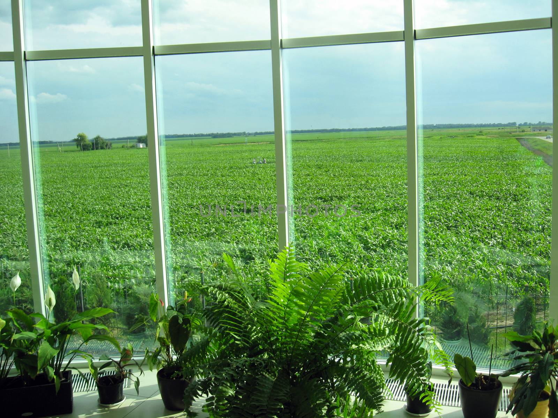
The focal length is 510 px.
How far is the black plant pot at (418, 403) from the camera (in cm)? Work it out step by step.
Edges: (432, 385), (406, 412)
Actual span ≈ 23.1 cm
Span in the image = √((432 - 406)² + (412 - 385)²) = 37 px
Distance = focal length · actual span / span in the image = 510 · 23.1 / 37 = 318.4 cm
